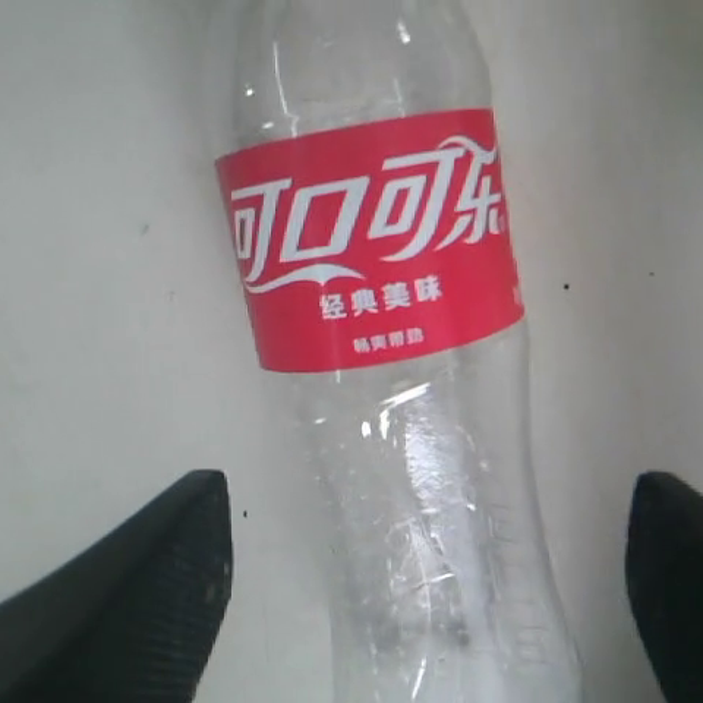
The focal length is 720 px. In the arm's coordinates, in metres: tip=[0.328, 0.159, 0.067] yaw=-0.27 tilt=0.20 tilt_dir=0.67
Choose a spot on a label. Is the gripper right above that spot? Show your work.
Label: pixel (369, 227)
Where the gripper would land: (396, 391)
Offset right in the image ≈ -0.010 m
Offset up in the image ≈ 0.048 m
Image right, in the arm's axes = (cos(yaw), sin(yaw)) = (cos(-0.27), sin(-0.27)) = (0.964, -0.267)
Image up, in the arm's axes = (-sin(yaw), cos(yaw)) = (0.267, 0.964)
Move = offset right × image right + offset up × image up = -0.010 × (0.964, -0.267) + 0.048 × (0.267, 0.964) = (0.003, 0.049) m
Target = tip + move = (0.328, 0.159) + (0.003, 0.049) = (0.331, 0.208) m
Distance to move = √(0.003² + 0.049²) = 0.049 m
Lined up (within 0.02 m)? 0.049 ≥ 0.02, so no
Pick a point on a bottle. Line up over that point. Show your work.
Bottle: pixel (361, 176)
Where the gripper would land: (396, 391)
Offset right in the image ≈ -0.013 m
Offset up in the image ≈ 0.057 m
Image right, in the arm's axes = (cos(yaw), sin(yaw)) = (cos(-0.27), sin(-0.27)) = (0.964, -0.267)
Image up, in the arm's axes = (-sin(yaw), cos(yaw)) = (0.267, 0.964)
Move = offset right × image right + offset up × image up = -0.013 × (0.964, -0.267) + 0.057 × (0.267, 0.964) = (0.003, 0.058) m
Target = tip + move = (0.328, 0.159) + (0.003, 0.058) = (0.331, 0.217) m
Distance to move = √(0.003² + 0.058²) = 0.058 m
Lined up already (within 0.02 m)? 0.058 ≥ 0.02, so no
